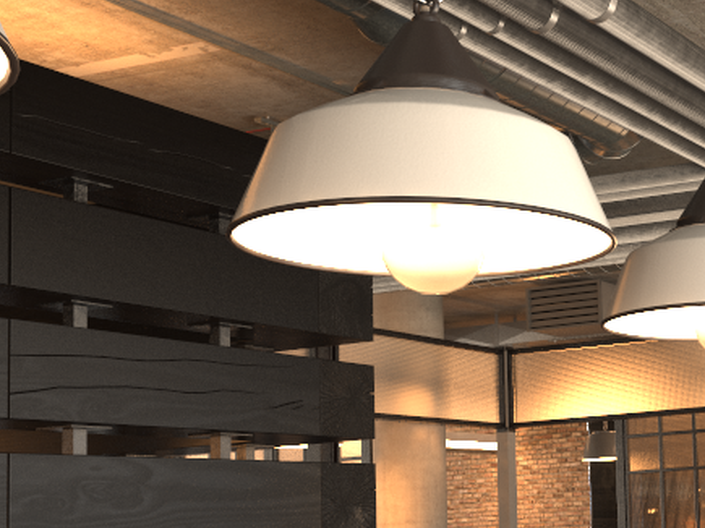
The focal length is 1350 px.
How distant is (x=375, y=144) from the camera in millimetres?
1309

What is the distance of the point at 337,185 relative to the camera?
1.30 metres

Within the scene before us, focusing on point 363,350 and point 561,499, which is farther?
point 561,499

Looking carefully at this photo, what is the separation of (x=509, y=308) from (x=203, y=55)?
5854 millimetres

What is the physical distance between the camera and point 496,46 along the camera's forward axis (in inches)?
171

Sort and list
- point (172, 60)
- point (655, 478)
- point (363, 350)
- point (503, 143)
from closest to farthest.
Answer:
1. point (503, 143)
2. point (172, 60)
3. point (363, 350)
4. point (655, 478)

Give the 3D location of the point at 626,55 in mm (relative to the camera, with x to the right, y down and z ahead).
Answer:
(793, -664, 4331)

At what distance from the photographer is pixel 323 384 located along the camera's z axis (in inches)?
217

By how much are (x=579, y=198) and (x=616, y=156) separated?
425 cm

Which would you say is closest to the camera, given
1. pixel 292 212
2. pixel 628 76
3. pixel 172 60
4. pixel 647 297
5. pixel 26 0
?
pixel 292 212

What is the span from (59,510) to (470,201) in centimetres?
357

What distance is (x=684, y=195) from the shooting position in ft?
19.8

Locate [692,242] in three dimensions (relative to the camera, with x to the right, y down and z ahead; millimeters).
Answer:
(427, -39, 1842)

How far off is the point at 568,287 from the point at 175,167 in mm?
5227

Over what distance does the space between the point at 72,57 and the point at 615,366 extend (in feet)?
17.7

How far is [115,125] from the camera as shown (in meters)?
5.00

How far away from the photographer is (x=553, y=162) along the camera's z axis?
4.40ft

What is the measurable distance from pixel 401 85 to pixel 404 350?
8684mm

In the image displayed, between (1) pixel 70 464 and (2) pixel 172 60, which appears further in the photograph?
(2) pixel 172 60

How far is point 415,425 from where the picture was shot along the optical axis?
10.3 m

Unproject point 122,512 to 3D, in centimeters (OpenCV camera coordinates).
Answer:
(-67, 78, 478)

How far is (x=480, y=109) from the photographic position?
4.37 feet

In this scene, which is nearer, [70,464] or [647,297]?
[647,297]
